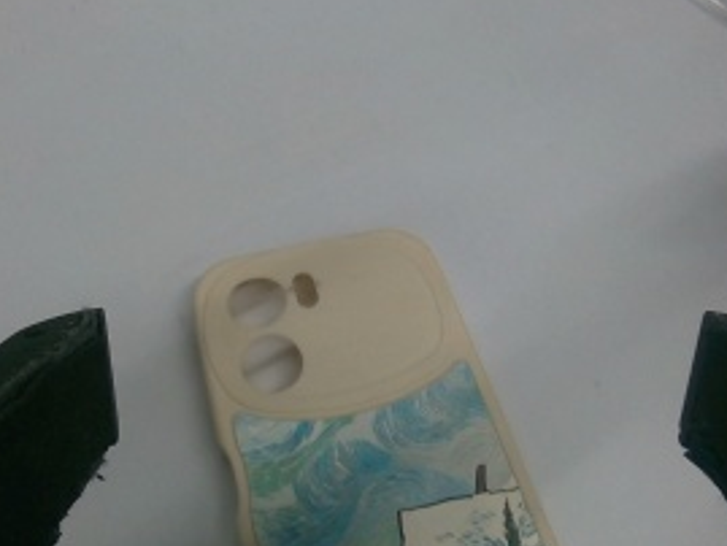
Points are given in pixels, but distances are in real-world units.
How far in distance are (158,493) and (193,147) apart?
13.0 cm

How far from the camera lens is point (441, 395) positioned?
175mm

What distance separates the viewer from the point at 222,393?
0.17 metres

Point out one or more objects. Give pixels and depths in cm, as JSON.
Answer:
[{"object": "case", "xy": [368, 414], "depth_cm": 16.9}]

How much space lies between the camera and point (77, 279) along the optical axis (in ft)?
0.63

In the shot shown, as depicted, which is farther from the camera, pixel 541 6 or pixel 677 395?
pixel 541 6

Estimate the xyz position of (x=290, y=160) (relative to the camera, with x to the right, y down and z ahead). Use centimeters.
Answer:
(-2.9, -4.4, 23.0)

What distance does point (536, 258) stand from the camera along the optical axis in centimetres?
22.0

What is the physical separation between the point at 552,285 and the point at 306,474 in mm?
113

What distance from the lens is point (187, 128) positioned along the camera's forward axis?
0.23m

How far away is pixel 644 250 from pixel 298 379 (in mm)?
144

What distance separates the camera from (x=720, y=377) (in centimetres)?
7.3

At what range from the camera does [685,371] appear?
20.2 centimetres

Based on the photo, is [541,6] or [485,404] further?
[541,6]

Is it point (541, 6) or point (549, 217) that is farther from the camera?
point (541, 6)

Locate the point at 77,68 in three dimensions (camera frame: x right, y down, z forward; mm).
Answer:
(-120, -85, 242)

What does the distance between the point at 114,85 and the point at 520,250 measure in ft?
0.58

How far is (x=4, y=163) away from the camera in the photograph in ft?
0.70
